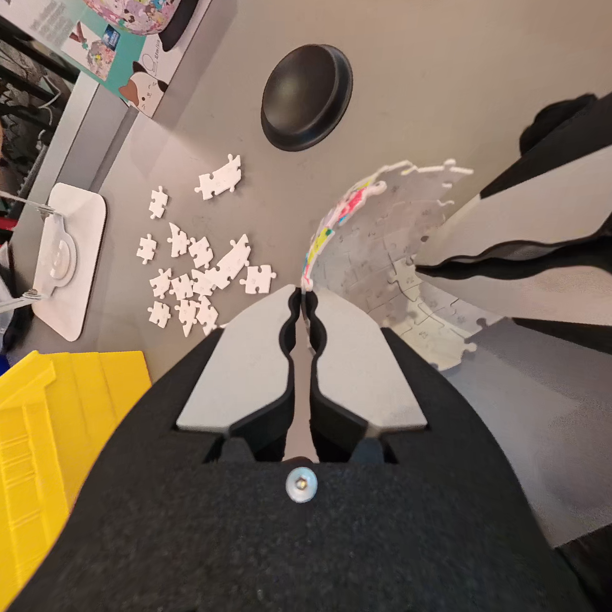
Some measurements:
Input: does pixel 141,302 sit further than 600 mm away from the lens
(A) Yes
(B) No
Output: B
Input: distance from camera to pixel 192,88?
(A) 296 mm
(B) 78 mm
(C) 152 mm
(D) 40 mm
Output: A
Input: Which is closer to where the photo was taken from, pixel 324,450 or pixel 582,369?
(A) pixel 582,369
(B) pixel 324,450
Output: A
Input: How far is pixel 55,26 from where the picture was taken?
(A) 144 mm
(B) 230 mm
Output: B
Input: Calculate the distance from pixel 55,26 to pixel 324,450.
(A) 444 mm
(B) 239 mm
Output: A
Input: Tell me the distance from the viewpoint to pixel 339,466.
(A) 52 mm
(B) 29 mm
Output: A
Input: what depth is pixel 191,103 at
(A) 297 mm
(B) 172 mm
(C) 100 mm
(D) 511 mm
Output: A
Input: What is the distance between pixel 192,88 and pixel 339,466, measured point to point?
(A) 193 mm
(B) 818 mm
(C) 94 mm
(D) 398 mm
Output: D
